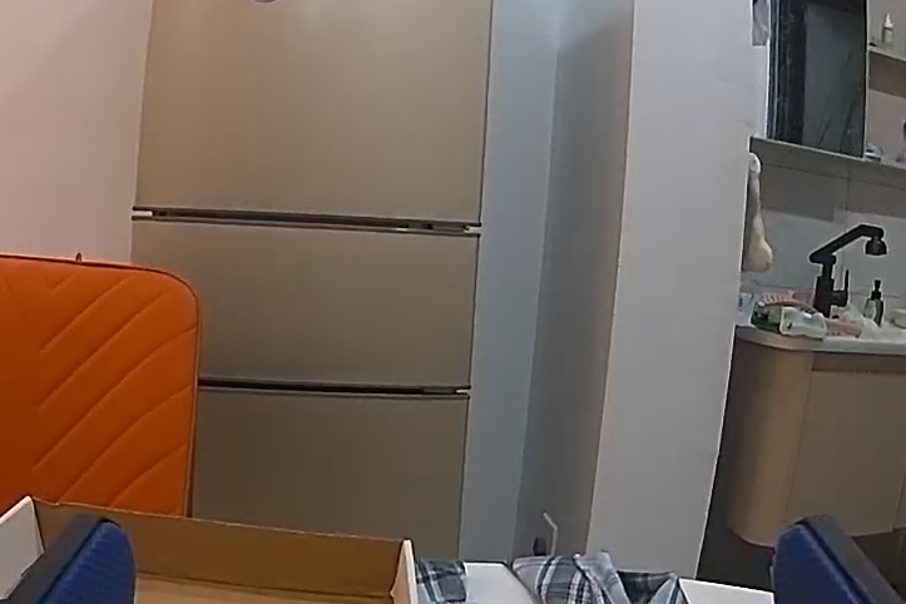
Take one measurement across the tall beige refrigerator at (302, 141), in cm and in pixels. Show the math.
Actual span ~ 50.5 cm
Edges: (142, 132), (483, 153)
Apparent span = sqrt((483 - 142)**2 + (153 - 132)**2) = 342 px
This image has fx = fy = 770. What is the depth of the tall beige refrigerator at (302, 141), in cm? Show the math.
Distance = focal length * actual span / apparent span = 770 * 50.5 / 342 = 113.7 cm
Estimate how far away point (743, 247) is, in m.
1.318
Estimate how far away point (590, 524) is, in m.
1.296
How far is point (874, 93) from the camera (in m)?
1.753
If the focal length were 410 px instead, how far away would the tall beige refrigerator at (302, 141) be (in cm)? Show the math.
Distance = focal length * actual span / apparent span = 410 * 50.5 / 342 = 60.5 cm
